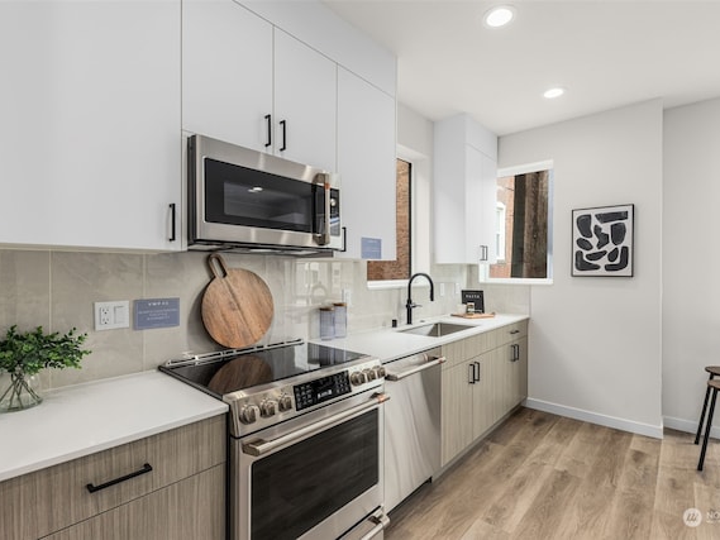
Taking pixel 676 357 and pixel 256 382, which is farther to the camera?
pixel 676 357

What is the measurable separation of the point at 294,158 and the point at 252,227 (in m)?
0.44

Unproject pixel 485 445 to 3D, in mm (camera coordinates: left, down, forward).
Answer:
(-952, 1333, 2926)

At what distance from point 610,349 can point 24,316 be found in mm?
3782

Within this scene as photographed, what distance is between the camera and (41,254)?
1425 millimetres

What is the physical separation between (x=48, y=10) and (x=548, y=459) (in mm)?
3408

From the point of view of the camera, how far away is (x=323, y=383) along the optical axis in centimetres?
155

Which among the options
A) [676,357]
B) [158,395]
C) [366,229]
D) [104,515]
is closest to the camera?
[104,515]

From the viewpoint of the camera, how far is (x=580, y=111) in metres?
3.25

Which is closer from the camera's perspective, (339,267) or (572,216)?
(339,267)

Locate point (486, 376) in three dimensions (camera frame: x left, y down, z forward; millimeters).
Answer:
(-955, 799, 2905)

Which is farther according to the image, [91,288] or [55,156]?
[91,288]

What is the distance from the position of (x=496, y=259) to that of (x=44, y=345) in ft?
11.6

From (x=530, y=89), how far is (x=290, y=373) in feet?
8.75

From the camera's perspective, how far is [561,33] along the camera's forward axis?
217 centimetres

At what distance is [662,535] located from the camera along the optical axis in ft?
6.29

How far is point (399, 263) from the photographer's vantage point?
3319mm

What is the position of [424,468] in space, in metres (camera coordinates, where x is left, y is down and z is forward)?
(-0.37, 1.14, 2.23)

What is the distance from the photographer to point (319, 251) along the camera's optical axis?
1.89m

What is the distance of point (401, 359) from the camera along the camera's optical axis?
6.78ft

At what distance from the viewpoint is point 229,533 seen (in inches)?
50.9

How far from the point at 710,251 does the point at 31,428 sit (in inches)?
165

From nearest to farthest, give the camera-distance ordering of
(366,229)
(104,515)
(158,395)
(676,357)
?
1. (104,515)
2. (158,395)
3. (366,229)
4. (676,357)
